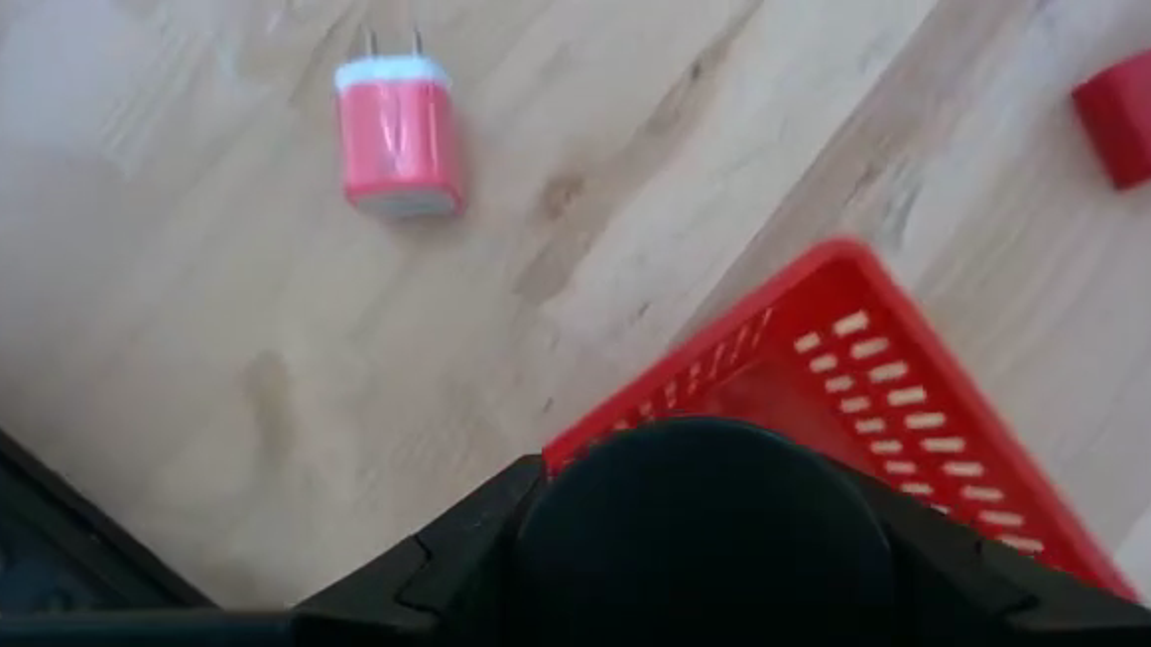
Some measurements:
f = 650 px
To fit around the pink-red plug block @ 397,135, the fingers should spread 0.029 m.
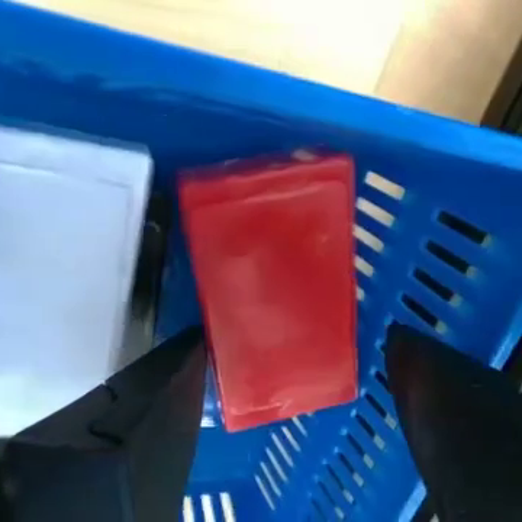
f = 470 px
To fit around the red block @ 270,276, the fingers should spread 0.035 m.
